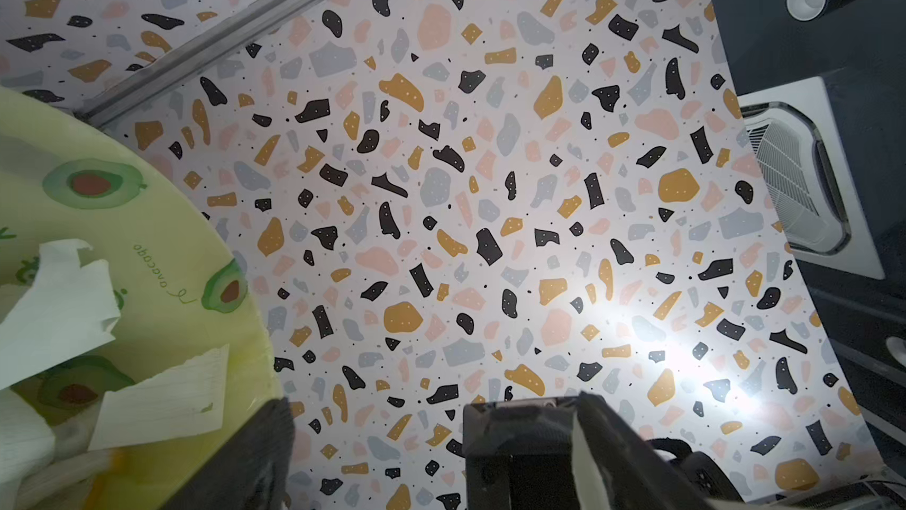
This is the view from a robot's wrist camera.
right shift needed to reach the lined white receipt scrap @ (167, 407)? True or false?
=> false
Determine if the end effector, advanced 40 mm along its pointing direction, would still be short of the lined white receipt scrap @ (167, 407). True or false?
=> true
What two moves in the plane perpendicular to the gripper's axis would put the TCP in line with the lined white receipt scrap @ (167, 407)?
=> left 173 mm, down 121 mm
